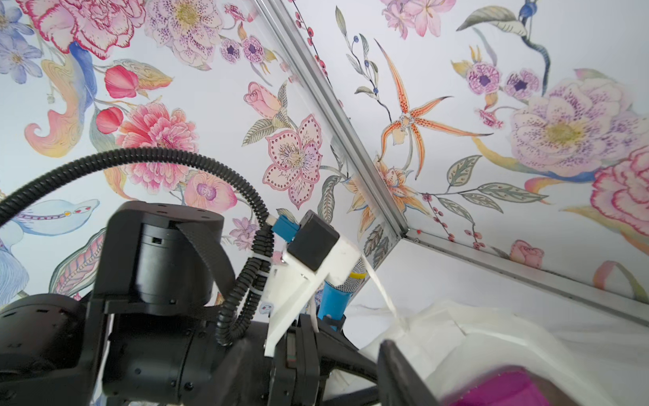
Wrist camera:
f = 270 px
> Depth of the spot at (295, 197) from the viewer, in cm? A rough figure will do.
The depth is 56 cm.
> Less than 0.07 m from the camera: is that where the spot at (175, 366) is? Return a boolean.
false
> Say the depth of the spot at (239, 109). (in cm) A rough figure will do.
Maybe 48 cm.
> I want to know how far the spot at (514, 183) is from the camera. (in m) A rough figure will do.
Around 0.40 m.
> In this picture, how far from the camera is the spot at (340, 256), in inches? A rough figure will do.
7 in from the camera.
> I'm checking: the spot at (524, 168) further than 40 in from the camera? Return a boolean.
false
